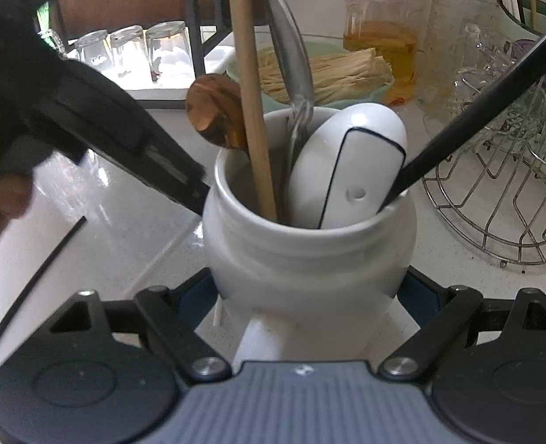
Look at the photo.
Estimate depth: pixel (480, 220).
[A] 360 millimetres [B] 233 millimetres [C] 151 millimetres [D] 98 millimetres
[B] 233 millimetres

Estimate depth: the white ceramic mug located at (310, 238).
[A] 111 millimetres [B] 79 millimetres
[B] 79 millimetres

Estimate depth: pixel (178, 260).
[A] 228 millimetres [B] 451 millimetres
[A] 228 millimetres

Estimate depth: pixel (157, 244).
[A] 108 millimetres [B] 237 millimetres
[B] 237 millimetres

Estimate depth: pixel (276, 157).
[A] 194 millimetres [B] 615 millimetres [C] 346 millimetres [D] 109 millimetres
[D] 109 millimetres

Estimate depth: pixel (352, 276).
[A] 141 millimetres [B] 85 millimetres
[B] 85 millimetres

